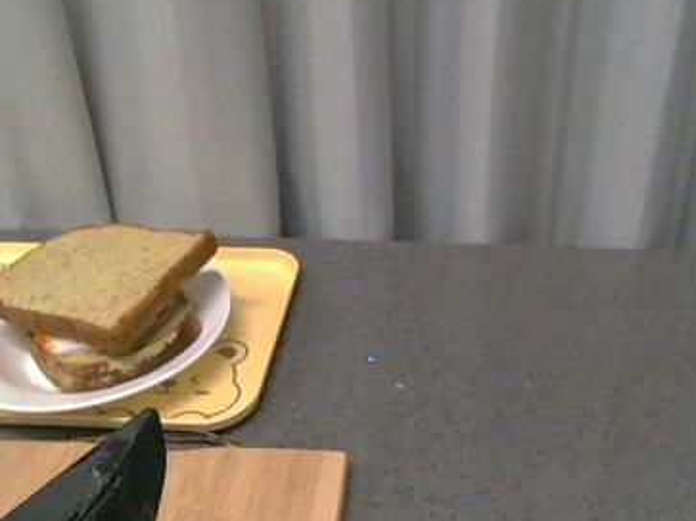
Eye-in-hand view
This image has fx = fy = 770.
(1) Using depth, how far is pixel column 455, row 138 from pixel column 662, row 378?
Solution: My estimate is 0.282 m.
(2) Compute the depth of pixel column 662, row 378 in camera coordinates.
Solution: Depth: 0.536 m.
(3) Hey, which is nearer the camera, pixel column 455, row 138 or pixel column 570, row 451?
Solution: The closer one is pixel column 570, row 451.
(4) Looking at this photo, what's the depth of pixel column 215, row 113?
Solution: Around 0.679 m.
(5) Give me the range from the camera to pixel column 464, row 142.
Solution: Around 0.687 m.
